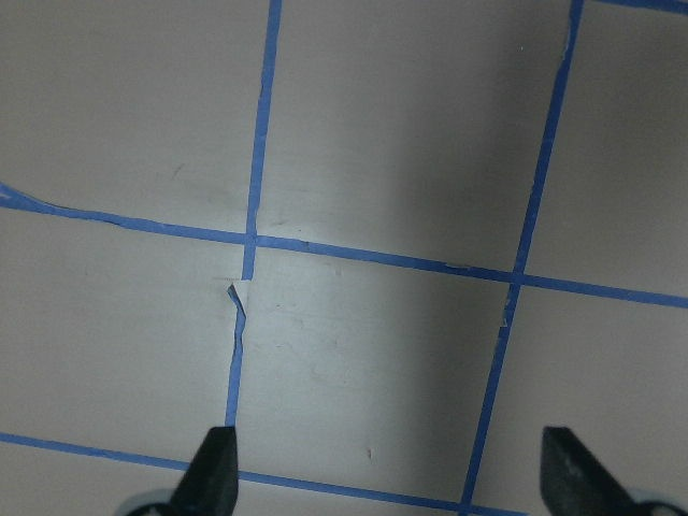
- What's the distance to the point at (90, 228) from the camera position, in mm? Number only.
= 448
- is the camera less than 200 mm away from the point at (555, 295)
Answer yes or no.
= no
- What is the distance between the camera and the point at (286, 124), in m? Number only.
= 0.425
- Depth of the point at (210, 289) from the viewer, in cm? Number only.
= 45.7
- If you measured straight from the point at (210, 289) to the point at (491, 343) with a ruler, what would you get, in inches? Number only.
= 10.4
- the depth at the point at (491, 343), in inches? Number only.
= 18.2
